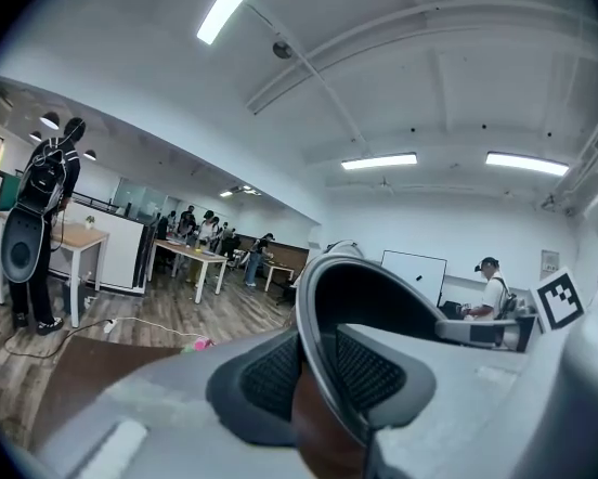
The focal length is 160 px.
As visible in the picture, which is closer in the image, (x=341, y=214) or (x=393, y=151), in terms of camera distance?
(x=393, y=151)

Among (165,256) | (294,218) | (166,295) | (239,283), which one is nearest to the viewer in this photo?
(166,295)

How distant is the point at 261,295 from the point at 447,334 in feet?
12.847

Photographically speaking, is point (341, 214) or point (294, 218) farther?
point (294, 218)

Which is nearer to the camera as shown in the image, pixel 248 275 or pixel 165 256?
pixel 165 256

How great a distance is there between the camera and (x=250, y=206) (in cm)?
541.4

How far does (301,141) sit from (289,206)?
1.374 meters

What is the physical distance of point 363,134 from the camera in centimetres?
238.3

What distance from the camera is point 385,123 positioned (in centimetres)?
199.3

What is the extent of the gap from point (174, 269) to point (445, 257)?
527.2 centimetres

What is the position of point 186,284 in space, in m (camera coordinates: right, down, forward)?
(-2.191, 0.854, 2.832)

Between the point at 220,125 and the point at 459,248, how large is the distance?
460.2cm

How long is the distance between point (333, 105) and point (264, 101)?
1.123 m

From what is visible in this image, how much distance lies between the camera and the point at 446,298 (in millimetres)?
2156

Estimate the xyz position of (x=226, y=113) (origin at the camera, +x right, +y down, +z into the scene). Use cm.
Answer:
(-121.7, -206.6, 223.4)

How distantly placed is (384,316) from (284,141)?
3609 millimetres

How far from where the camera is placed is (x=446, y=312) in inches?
79.13

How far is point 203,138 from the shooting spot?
2.098m

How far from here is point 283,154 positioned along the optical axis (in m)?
3.113

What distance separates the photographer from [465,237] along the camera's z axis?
2.115m

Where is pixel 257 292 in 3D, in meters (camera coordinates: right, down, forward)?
(-1.030, 1.278, 3.860)

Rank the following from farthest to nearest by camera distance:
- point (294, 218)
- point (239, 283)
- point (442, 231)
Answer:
point (294, 218), point (239, 283), point (442, 231)

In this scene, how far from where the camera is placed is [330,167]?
138.33 inches
